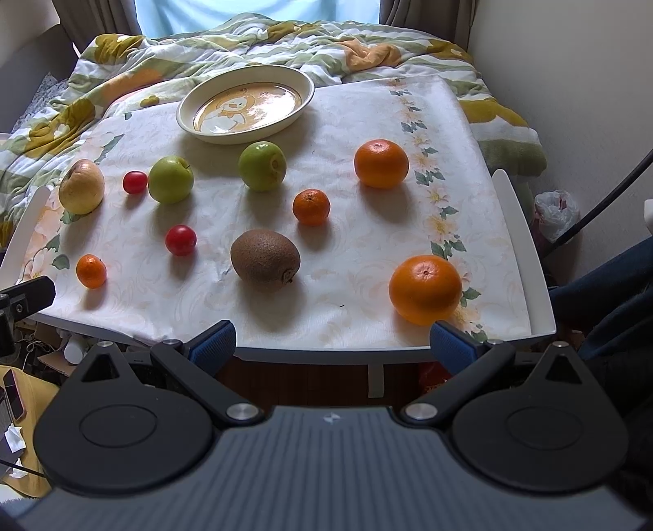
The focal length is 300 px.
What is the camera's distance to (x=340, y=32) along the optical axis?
934mm

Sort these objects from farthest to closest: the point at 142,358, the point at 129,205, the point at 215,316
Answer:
the point at 129,205 > the point at 215,316 > the point at 142,358

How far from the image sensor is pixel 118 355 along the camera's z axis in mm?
70

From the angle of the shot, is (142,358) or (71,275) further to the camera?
(71,275)

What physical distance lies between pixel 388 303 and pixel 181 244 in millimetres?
197

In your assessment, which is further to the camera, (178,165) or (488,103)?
(488,103)

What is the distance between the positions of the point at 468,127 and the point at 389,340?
12.32 inches

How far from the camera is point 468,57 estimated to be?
0.94 m

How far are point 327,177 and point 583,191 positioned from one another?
71.8 cm

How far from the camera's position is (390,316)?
24.9 cm

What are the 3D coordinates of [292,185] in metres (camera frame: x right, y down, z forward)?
(-0.041, -0.071, 0.324)

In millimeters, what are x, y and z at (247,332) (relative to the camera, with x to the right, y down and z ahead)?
(-69, 67, 240)

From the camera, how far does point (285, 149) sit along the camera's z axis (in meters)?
0.35

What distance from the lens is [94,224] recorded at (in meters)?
0.30

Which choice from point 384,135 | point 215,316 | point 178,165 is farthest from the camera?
point 384,135

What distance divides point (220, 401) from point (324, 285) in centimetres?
20.5

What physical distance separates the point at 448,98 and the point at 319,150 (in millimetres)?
237

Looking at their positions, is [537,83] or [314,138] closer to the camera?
[314,138]

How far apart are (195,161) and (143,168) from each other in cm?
8.3

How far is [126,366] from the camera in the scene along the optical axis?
67mm

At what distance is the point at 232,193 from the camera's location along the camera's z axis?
1.046ft

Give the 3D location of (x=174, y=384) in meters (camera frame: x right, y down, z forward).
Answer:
(-0.042, 0.036, 0.069)

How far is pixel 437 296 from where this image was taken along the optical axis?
0.21m
